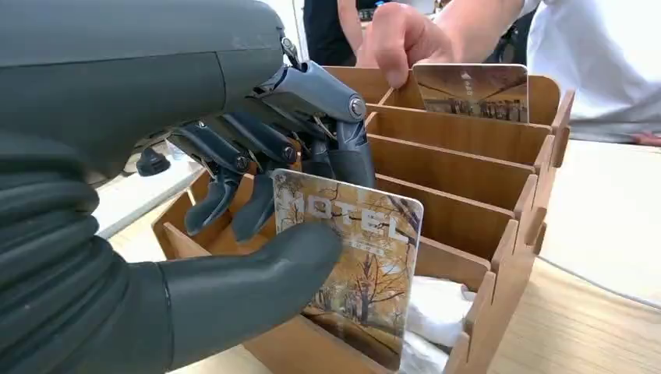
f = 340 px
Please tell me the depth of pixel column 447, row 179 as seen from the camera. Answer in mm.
169 mm
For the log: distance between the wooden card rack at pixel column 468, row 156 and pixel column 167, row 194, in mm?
333 mm
